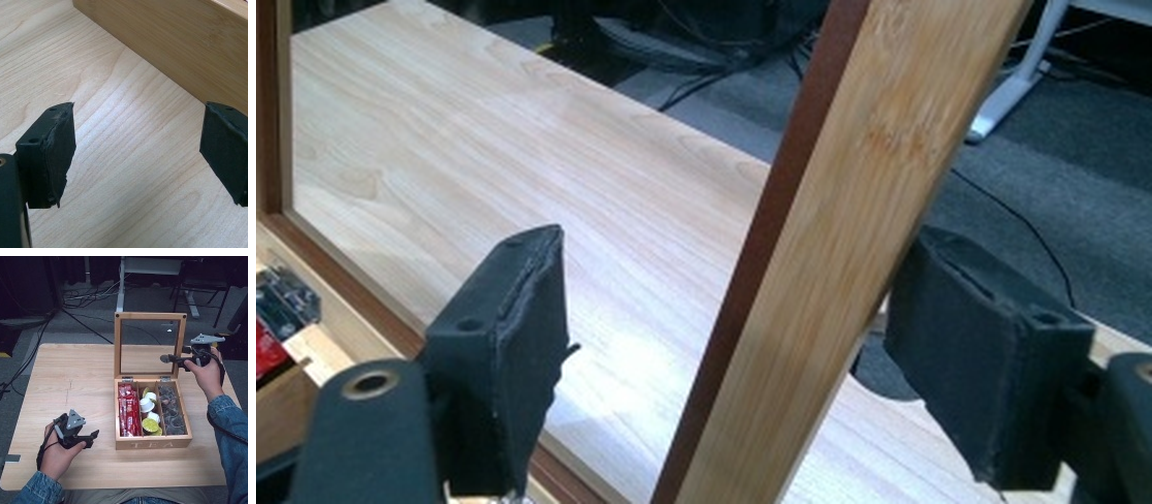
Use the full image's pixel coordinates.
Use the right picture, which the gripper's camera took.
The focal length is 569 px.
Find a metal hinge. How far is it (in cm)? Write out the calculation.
Location: (281, 301)
Edges: (259, 320), (301, 281)
Apparent size = sqrt((301 - 259)^2 + (320 - 281)^2) = 57 px
Real size ≈ 2.1 cm
Depth = focal length * real size / apparent size = 569 * 2.1 / 57 = 21.0 cm
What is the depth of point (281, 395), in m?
0.18
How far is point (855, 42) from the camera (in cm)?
7.5
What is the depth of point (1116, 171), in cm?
136.9
